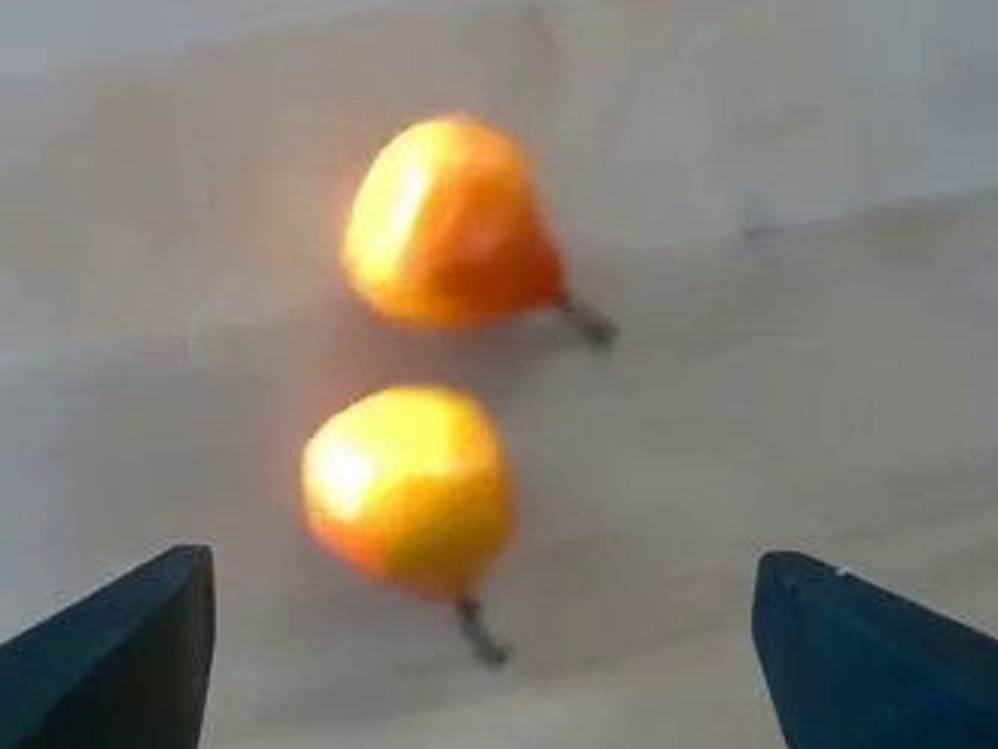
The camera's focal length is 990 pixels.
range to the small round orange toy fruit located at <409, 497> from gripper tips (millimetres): 32
